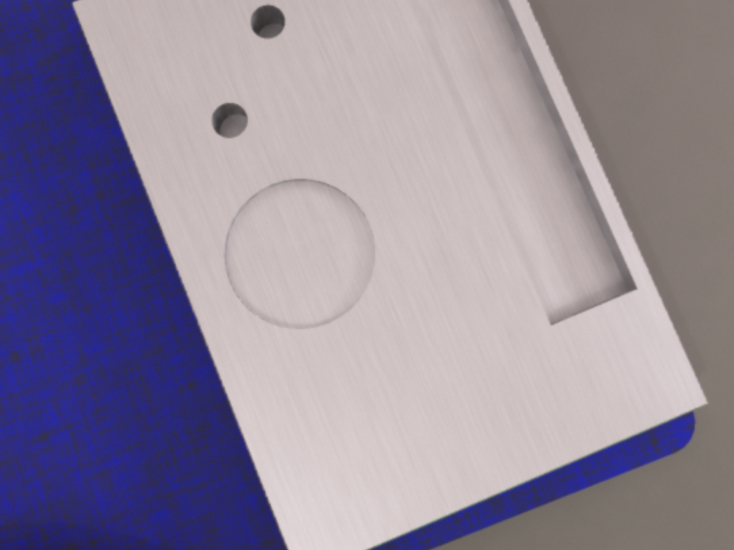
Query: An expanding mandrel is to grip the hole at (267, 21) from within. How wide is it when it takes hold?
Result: 1.1 cm
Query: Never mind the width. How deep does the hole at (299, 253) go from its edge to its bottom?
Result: 0.3 cm
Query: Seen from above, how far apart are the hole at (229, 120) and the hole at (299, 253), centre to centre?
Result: 4.8 cm
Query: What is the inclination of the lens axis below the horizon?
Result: 86 deg
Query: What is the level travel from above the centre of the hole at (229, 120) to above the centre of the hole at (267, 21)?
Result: 3.4 cm
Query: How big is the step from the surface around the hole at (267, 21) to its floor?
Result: 1.8 cm
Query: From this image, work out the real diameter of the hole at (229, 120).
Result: 1.1 cm
